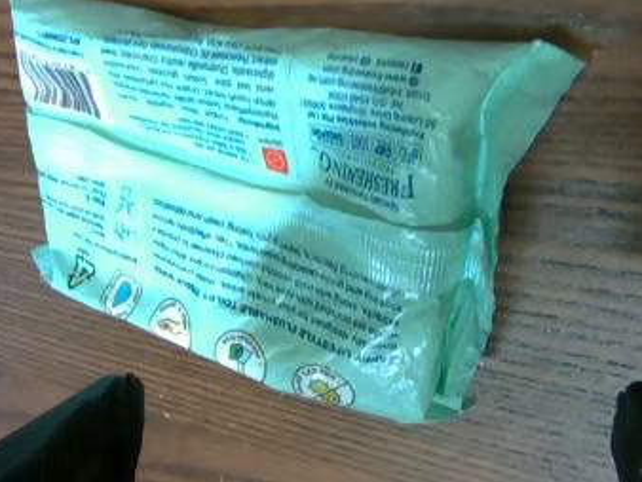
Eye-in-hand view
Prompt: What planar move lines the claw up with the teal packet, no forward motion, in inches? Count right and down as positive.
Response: (-0.8, -1.1)

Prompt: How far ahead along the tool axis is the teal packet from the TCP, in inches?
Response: 1.3

